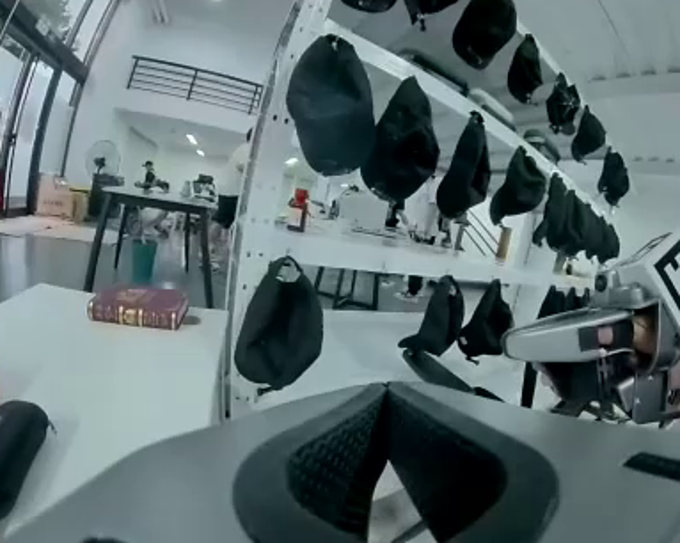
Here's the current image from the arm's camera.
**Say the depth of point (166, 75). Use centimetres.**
~437.1 centimetres

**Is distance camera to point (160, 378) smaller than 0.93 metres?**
yes

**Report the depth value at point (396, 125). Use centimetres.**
~45.9 centimetres

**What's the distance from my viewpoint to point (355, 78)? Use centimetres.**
~40.7 centimetres

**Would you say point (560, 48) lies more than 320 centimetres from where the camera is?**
no

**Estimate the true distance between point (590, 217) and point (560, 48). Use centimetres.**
~175.5 centimetres

